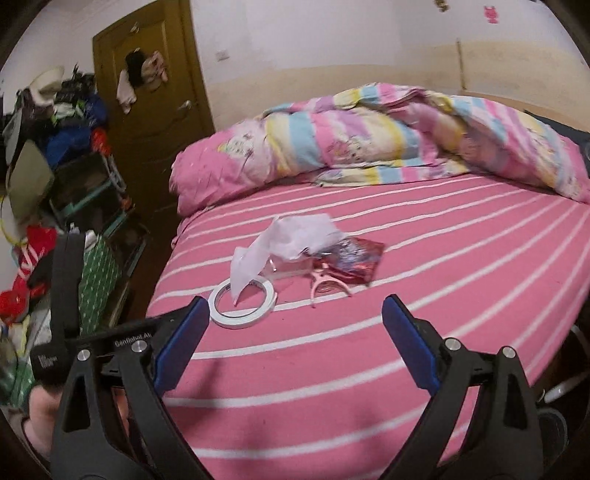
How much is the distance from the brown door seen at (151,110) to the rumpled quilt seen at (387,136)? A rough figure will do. About 163 cm, straight-line.
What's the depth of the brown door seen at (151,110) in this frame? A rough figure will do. 124 cm.
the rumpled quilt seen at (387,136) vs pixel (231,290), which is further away The rumpled quilt seen at (387,136) is the farther one.
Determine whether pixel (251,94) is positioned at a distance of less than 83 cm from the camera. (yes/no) no
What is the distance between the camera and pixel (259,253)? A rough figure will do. About 35 cm.
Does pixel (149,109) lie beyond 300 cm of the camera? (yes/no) no
